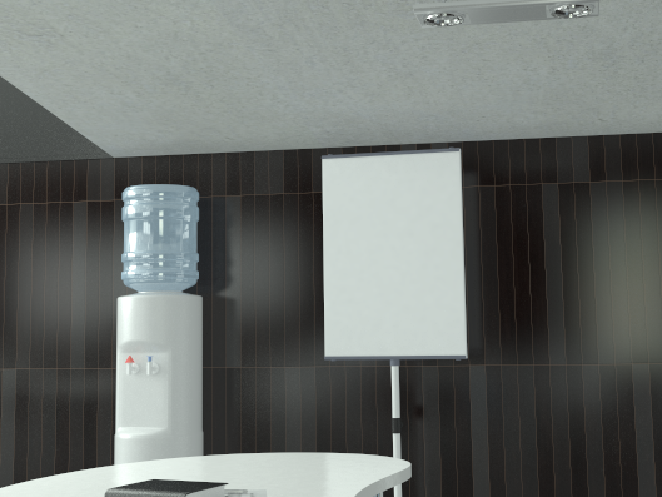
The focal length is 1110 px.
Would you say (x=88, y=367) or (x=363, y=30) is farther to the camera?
(x=88, y=367)

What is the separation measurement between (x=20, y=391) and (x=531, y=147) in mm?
2935

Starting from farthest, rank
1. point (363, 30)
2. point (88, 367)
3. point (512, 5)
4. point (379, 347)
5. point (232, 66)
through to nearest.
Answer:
point (88, 367) > point (379, 347) > point (232, 66) > point (363, 30) > point (512, 5)

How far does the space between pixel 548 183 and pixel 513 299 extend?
0.59 meters

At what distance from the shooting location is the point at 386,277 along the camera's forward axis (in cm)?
513

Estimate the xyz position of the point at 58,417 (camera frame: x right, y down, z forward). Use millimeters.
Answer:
(-1417, 875, 5862)

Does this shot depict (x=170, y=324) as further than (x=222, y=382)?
No

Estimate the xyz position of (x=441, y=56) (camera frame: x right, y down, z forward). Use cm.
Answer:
(44, -77, 444)

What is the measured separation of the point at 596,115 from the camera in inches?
200

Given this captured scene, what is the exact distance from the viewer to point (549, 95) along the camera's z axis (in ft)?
15.9

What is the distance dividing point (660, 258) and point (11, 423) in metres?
3.42

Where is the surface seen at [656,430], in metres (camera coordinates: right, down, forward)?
(1.52, 0.85, 5.20)

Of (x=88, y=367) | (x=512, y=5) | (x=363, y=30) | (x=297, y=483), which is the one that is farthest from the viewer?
(x=88, y=367)

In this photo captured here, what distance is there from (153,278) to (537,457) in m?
2.02

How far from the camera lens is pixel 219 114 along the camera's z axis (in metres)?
5.19

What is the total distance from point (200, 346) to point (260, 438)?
1.92 ft

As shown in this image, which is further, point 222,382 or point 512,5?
point 222,382

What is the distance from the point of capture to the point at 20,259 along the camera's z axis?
5.96 meters

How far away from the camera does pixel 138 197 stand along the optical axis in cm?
536

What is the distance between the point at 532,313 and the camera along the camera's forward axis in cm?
536

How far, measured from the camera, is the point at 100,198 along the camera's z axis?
589 centimetres

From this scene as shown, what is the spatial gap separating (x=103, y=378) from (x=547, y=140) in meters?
2.57

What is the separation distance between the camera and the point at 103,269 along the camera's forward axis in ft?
19.2
